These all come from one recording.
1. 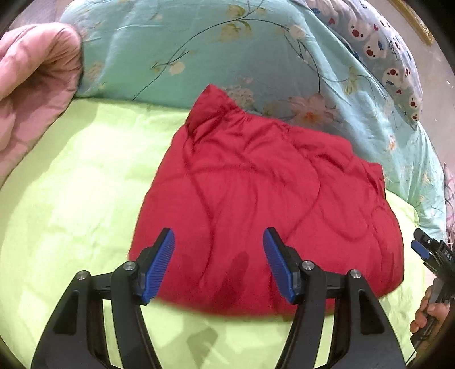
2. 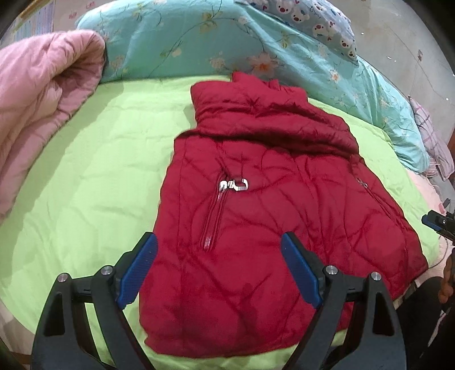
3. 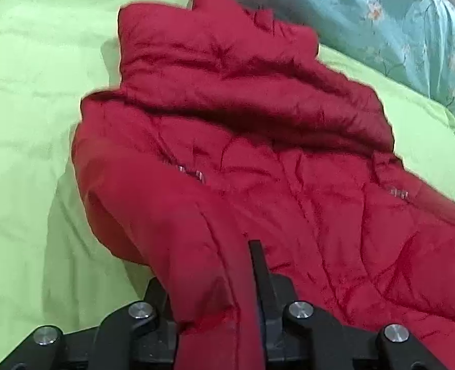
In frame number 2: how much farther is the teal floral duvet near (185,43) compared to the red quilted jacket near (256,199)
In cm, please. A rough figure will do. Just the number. 16
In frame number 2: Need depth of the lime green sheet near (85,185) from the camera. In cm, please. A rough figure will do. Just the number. 25
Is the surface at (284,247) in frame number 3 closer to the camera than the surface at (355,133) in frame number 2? yes
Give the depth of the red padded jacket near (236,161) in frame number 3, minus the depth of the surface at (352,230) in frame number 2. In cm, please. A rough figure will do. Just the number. 13
